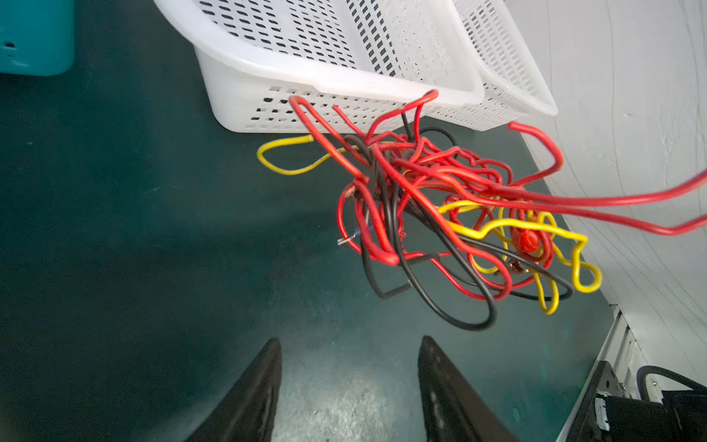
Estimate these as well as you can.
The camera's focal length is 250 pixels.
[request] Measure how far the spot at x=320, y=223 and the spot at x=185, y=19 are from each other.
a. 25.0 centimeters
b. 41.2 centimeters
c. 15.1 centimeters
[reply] c
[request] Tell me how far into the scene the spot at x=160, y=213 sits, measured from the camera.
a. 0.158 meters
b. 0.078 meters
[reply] a
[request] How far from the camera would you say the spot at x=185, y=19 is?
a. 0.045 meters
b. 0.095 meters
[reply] b
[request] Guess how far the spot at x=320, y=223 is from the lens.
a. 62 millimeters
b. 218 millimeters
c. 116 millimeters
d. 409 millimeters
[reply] b
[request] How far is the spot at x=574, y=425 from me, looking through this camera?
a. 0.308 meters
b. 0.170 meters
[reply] a
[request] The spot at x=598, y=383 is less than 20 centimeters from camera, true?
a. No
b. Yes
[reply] a
